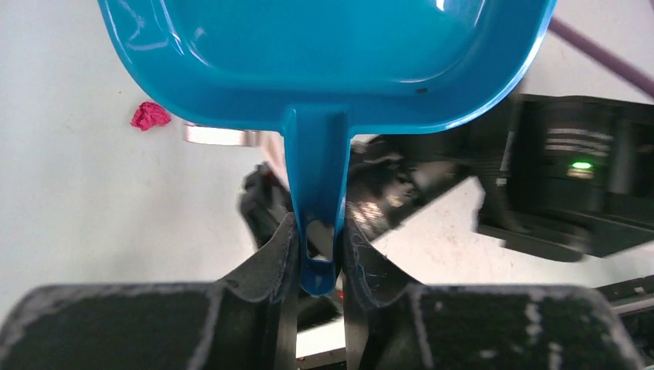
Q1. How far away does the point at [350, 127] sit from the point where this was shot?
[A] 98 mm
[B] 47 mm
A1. A

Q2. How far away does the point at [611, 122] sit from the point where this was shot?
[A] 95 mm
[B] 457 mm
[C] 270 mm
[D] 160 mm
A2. D

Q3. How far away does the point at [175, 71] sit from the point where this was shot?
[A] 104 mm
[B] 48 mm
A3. A

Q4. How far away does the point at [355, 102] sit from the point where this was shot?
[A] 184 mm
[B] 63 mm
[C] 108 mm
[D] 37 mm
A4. C

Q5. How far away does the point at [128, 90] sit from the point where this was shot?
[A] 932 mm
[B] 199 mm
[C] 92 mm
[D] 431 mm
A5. D

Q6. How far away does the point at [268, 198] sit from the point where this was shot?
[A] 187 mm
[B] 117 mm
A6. A

